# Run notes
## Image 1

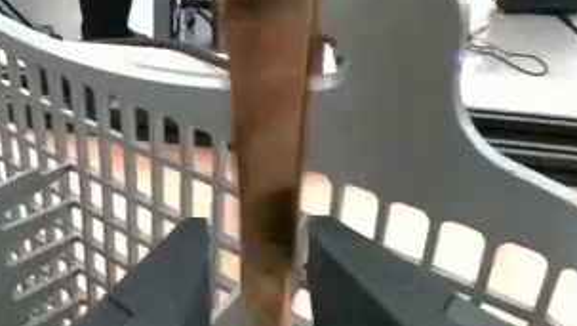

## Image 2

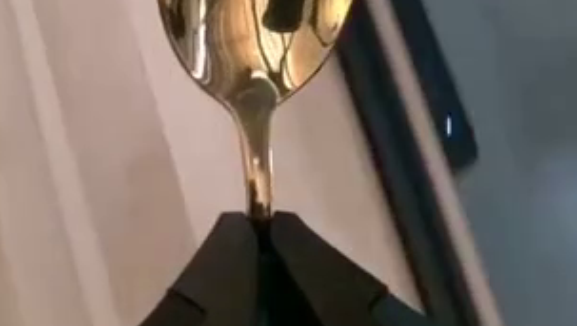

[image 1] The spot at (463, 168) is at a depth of 124 millimeters.
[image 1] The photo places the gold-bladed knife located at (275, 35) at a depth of 85 millimeters.
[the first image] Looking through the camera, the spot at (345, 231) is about 100 millimeters away.
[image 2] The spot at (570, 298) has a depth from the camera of 1301 millimeters.
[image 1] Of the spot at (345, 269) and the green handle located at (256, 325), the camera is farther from the green handle located at (256, 325).
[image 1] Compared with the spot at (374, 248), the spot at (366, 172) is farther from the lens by 43 millimeters.
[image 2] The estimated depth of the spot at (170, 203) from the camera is 315 millimeters.
